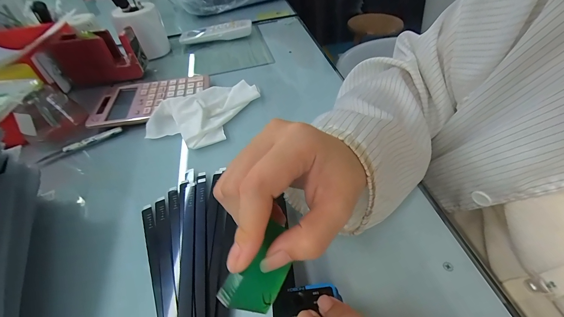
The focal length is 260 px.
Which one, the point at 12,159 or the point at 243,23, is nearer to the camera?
the point at 12,159

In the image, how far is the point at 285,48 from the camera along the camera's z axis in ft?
2.369

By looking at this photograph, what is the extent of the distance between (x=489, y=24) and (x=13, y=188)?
0.475 meters

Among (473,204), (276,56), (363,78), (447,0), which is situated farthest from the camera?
(447,0)

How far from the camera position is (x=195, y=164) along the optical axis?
326 millimetres

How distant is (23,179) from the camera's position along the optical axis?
0.949 ft

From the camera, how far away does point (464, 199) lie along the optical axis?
27.4 cm

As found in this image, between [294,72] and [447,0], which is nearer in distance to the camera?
[294,72]

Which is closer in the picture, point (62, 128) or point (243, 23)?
point (62, 128)

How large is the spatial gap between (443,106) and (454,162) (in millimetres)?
63

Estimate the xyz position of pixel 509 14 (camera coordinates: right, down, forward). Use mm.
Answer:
(181, -114, 209)

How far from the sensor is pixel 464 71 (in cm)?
25.2

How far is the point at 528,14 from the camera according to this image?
200mm

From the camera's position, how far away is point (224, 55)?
21.18 inches

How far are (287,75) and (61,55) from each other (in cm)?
55.2

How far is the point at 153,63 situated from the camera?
1.846ft

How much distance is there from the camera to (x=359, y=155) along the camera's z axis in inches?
7.10

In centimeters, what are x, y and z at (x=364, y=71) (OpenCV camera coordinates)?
(11.0, -11.6, 35.0)

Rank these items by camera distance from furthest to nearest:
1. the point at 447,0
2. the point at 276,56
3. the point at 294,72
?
1. the point at 447,0
2. the point at 294,72
3. the point at 276,56

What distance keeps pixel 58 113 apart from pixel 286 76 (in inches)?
23.43

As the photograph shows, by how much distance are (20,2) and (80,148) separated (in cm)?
56.5

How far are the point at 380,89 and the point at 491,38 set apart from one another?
9.9cm

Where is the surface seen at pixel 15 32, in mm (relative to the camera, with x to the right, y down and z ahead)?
(-536, -255, 530)
